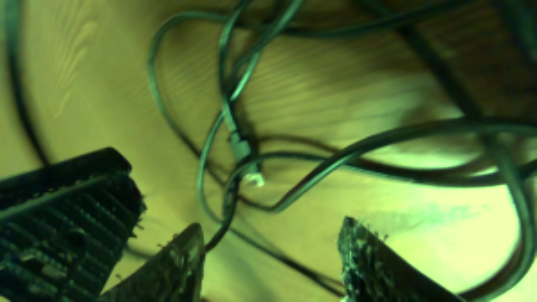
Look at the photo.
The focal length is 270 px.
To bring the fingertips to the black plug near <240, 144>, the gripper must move 1.6 centimeters to the left, 0.4 centimeters up and 8.3 centimeters forward.
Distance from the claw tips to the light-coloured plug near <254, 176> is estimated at 9.0 centimeters.
